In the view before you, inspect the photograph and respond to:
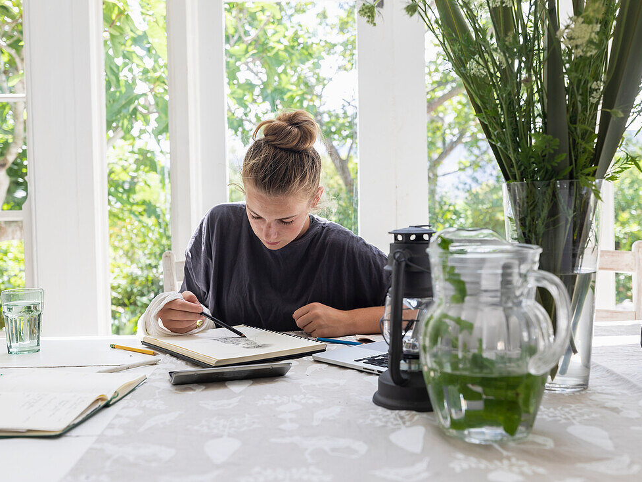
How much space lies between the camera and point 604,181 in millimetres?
807

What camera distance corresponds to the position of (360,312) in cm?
129

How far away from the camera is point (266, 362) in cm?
101

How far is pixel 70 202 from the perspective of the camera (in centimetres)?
206

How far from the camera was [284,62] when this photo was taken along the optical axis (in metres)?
2.09

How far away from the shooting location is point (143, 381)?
0.87 metres

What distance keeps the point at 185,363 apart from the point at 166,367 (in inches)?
1.7

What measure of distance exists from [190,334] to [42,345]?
0.32 metres

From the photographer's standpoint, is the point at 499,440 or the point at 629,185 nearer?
the point at 499,440

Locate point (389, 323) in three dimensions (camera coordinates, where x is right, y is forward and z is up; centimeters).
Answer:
(10, 77, -12)

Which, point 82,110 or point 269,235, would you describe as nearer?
point 269,235

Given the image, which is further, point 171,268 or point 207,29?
point 207,29

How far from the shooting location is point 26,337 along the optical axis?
3.63 ft

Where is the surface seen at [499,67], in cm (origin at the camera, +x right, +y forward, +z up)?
(26, 79, 25)

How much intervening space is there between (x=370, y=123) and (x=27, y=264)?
1408mm

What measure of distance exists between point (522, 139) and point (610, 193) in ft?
5.35

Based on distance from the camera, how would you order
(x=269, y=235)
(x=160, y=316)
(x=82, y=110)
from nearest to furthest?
(x=160, y=316) < (x=269, y=235) < (x=82, y=110)

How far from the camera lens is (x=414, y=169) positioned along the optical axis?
82.4 inches

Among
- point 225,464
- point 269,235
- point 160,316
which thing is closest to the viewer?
point 225,464

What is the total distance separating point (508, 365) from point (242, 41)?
1.83m

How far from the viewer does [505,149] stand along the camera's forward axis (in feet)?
2.62

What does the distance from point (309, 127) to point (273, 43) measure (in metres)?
0.70

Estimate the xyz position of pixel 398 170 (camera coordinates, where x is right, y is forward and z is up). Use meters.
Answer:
(0.30, 2.09, 0.27)
